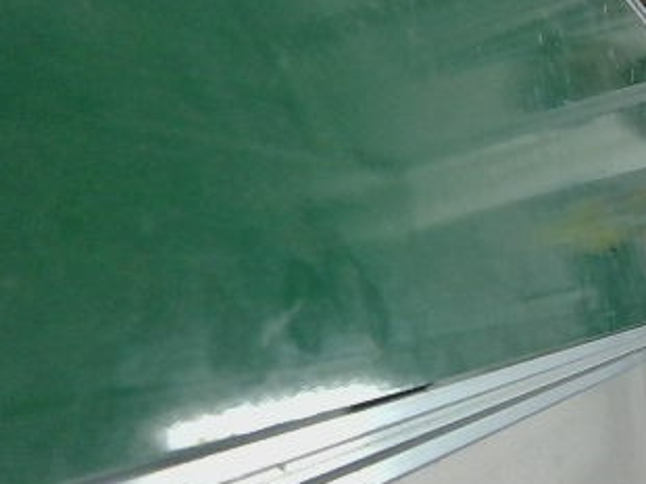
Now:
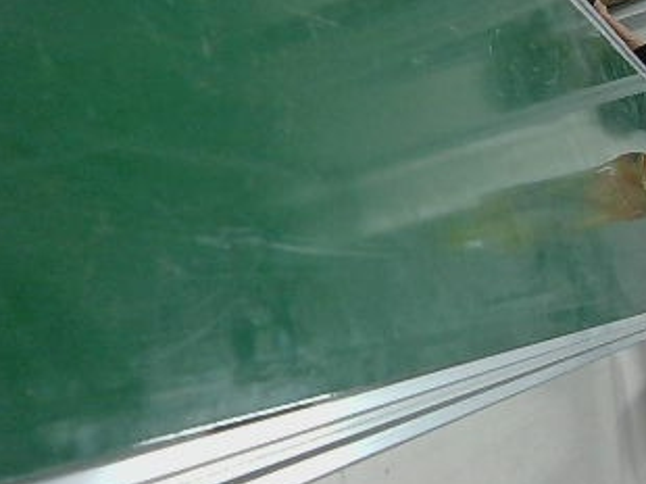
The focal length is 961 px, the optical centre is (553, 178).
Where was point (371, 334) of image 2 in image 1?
[463, 323]
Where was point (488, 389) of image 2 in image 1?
[561, 380]
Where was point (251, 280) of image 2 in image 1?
[364, 266]
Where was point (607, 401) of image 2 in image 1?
[639, 399]
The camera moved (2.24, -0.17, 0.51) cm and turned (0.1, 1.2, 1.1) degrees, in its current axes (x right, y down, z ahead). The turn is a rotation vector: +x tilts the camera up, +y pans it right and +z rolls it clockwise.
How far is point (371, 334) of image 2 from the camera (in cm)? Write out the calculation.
Match in image 1: (463, 323)
Lens distortion: small
With the camera's turn undone = (463, 323) rotated by (-0.1, -1.2, -1.1) degrees = (445, 327)
Disparity in x = 445 - 371 = 74 px
Pixels from centre = 445 - 553 = -108 px
Depth = (focal length * move right - pixels from centre * move ahead) / disparity = (961 * 2.24 - (-108) * 0.51) / 74 = (2152.64 - (-55.08)) / 74 = 2207.72 / 74 = 29.8 cm
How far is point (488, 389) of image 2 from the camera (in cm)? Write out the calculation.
Match in image 1: (561, 380)
Lens distortion: small
With the camera's turn undone = (561, 380) rotated by (-0.1, -1.2, -1.1) degrees = (545, 382)
Disparity in x = 545 - 488 = 57 px
Pixels from centre = 545 - 553 = -8 px
Depth = (focal length * move right - pixels from centre * move ahead) / disparity = (961 * 2.24 - (-8) * 0.51) / 57 = (2152.64 - (-4.08)) / 57 = 2156.72 / 57 = 37.8 cm
